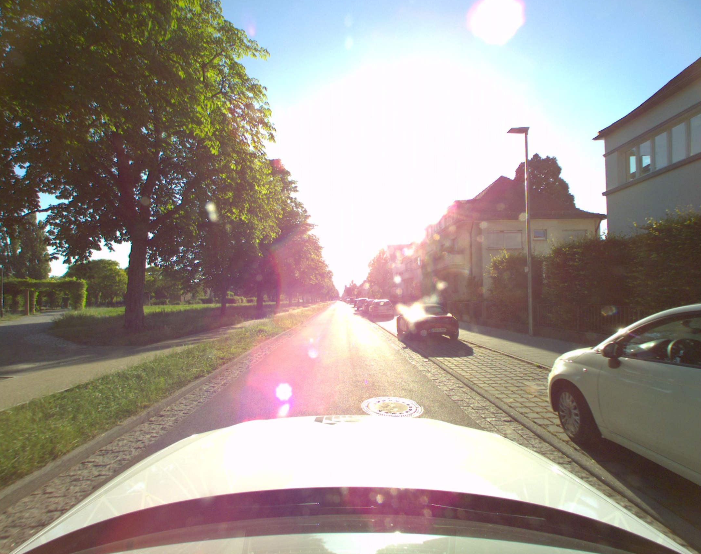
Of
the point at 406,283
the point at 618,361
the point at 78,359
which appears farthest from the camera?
the point at 406,283

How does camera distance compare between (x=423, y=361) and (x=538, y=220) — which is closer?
(x=423, y=361)

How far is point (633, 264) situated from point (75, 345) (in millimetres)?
16676

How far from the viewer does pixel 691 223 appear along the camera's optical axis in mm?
6445

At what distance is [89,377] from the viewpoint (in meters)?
5.98

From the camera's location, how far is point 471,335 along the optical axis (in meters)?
11.5

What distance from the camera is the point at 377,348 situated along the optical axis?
9.40 metres

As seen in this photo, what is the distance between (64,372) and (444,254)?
81.7 ft

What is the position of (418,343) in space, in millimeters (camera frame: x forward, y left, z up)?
(10391, -2214, -2167)

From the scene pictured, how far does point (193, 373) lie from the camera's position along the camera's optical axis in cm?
571

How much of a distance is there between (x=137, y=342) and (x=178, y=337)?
71.8 inches

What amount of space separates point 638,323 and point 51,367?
10476mm

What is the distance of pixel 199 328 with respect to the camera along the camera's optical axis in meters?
14.1

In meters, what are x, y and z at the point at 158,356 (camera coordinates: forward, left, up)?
(8.49, 5.40, -2.20)

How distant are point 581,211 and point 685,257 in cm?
2193

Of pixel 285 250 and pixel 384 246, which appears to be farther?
pixel 384 246

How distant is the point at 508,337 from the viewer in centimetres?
1053

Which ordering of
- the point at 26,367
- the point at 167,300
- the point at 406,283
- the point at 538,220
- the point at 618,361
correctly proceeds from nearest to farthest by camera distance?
the point at 618,361 → the point at 26,367 → the point at 538,220 → the point at 406,283 → the point at 167,300

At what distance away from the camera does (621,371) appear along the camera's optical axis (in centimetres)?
279

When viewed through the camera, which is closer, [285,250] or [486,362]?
[486,362]

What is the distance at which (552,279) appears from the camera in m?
10.2

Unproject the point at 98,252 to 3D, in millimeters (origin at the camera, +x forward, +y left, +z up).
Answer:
(13873, 11457, 1104)

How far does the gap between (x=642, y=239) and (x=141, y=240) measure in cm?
1598
